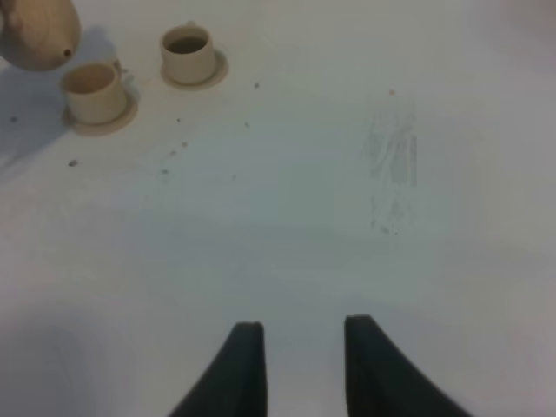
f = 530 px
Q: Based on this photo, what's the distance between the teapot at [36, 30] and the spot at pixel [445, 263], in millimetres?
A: 393
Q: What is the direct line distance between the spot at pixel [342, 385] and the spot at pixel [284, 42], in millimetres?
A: 409
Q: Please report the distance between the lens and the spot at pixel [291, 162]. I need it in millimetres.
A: 502
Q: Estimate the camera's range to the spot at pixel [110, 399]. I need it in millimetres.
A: 367
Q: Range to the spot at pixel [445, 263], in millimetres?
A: 428
